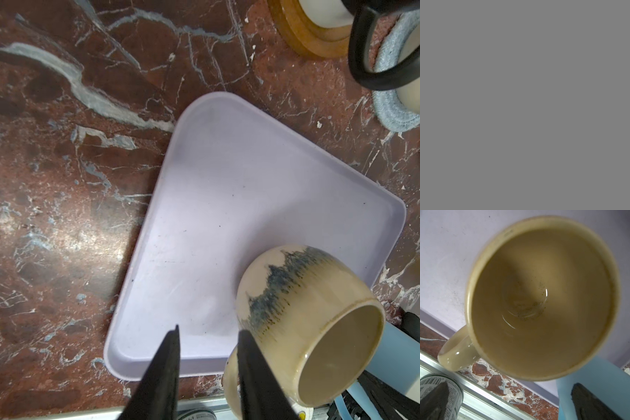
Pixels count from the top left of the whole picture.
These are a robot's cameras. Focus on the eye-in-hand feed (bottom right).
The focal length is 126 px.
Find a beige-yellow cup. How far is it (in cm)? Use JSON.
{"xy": [543, 296], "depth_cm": 13.1}
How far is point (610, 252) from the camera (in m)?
0.143
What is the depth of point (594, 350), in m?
0.077
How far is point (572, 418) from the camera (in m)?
0.104
